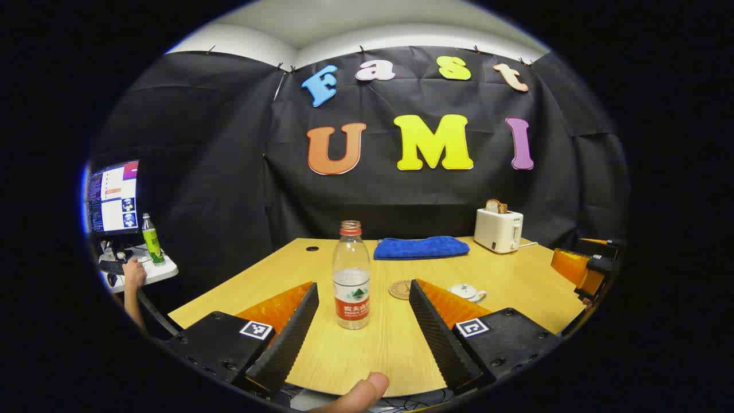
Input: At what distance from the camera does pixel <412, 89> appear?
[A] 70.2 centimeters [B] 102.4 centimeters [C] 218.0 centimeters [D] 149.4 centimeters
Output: A
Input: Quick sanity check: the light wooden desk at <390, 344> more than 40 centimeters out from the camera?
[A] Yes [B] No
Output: B
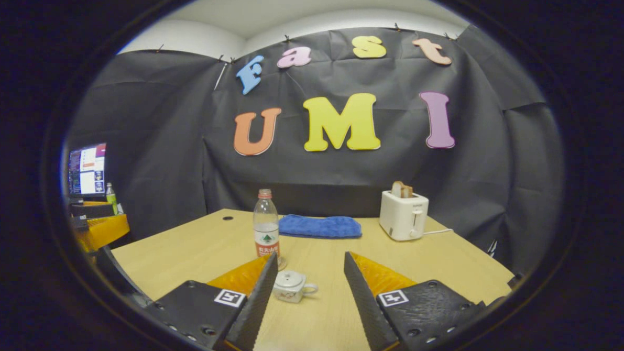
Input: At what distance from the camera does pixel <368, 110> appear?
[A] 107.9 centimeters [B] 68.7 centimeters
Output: B
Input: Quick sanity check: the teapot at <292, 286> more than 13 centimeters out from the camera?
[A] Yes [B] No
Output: A
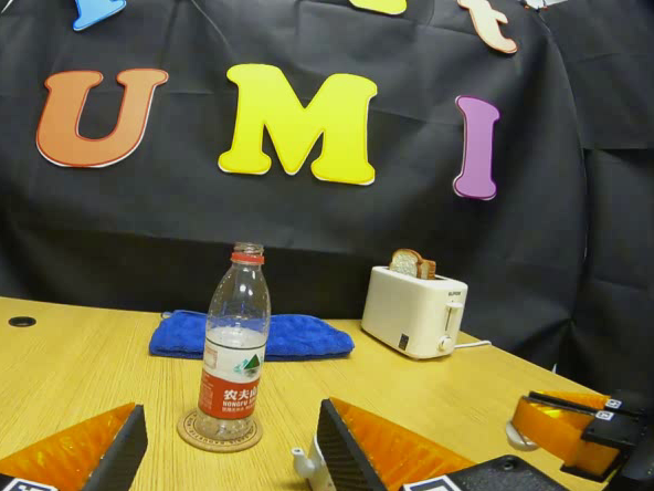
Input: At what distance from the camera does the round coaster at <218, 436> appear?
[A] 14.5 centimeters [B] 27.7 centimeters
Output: B
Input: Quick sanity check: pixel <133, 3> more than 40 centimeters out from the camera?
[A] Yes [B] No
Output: A
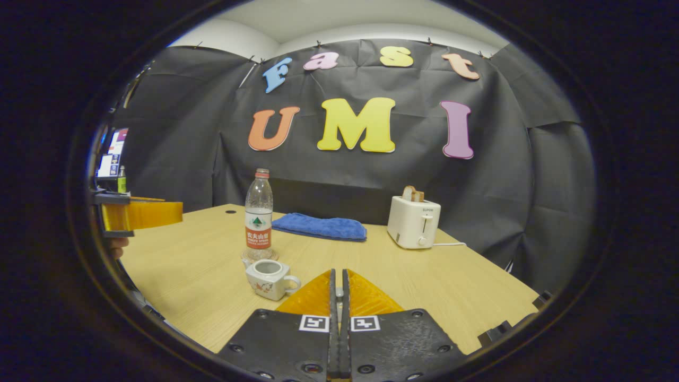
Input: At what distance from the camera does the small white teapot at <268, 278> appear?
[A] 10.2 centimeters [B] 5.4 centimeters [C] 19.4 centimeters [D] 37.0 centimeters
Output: C
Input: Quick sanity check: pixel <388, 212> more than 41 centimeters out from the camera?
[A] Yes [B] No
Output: A
